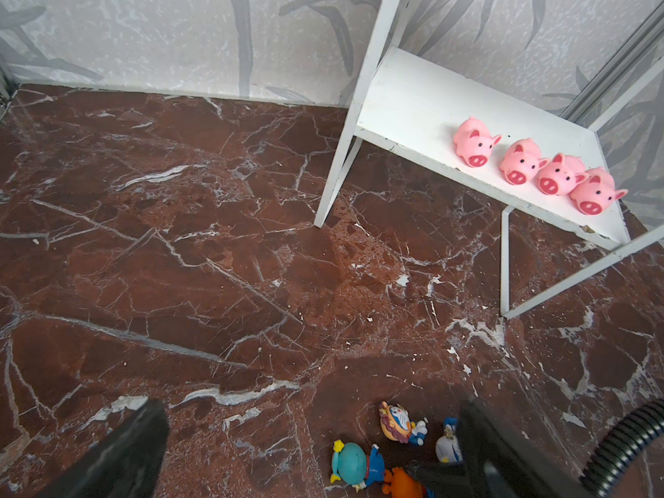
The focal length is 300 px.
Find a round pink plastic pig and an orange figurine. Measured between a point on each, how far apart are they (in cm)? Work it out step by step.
Round pink plastic pig: at (523, 162), depth ≈ 27.8 cm
Orange figurine: at (406, 491), depth ≈ 26.6 cm
Gap in the image plane ≈ 30.2 cm
Depth gap = 27.8 - 26.6 = 1.2 cm
Straight-line distance = √(gap in the image plane² + depth gap²) = √(30.2² + 1.2²) = 30.2 cm
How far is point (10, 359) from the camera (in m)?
0.280
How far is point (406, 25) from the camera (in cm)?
54.6
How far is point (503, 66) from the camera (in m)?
0.642
